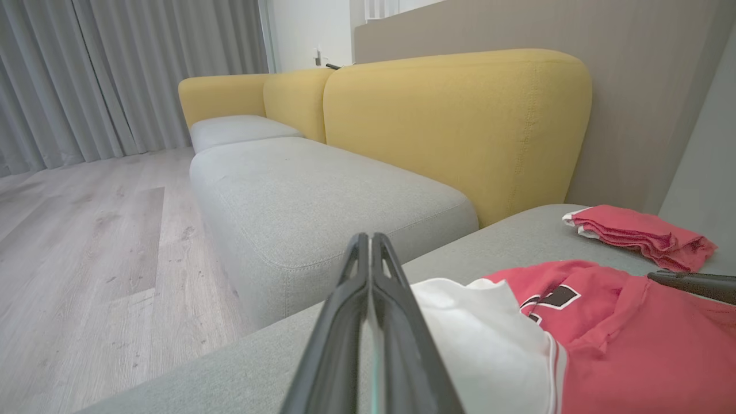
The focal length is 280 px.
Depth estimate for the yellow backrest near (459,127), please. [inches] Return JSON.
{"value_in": 30}
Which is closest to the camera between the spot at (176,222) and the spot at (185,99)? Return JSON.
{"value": "spot at (176,222)"}
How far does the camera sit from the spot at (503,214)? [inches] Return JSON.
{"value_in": 29}
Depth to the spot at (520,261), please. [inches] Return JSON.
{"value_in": 15}
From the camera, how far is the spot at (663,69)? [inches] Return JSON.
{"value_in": 23}
